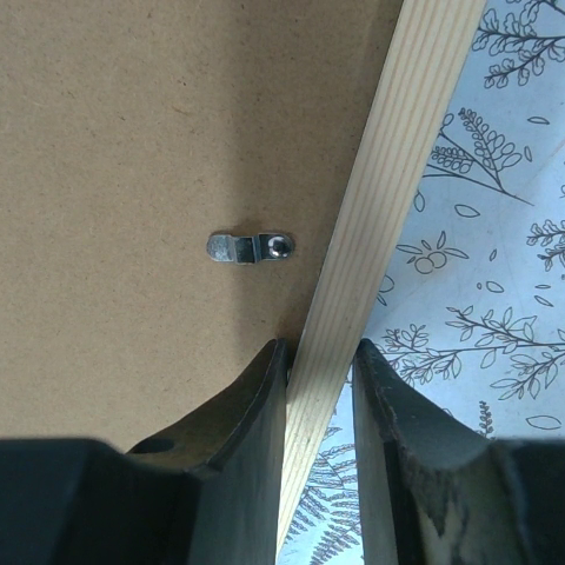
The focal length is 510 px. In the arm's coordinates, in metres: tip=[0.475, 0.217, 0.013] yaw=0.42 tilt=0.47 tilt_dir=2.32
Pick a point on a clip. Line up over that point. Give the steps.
Clip: pixel (251, 247)
Going straight down, the gripper lands at: (320, 349)
Offset right in the picture ~ -0.018 m
Offset up in the picture ~ 0.032 m
Picture right, in the arm's axes = (cos(yaw), sin(yaw)) = (cos(0.42), sin(0.42)) = (0.913, 0.408)
Picture up, in the arm's axes = (-sin(yaw), cos(yaw)) = (-0.408, 0.913)
Move = offset right * picture right + offset up * picture up = -0.018 * (0.913, 0.408) + 0.032 * (-0.408, 0.913) = (-0.029, 0.022) m
New position = tip + move = (0.475, 0.217) + (-0.029, 0.022) = (0.446, 0.239) m
Length of the move = sqrt((-0.029)**2 + 0.022**2) = 0.036 m
Lined up before the move (within 0.02 m)? 0.036 >= 0.02, so no
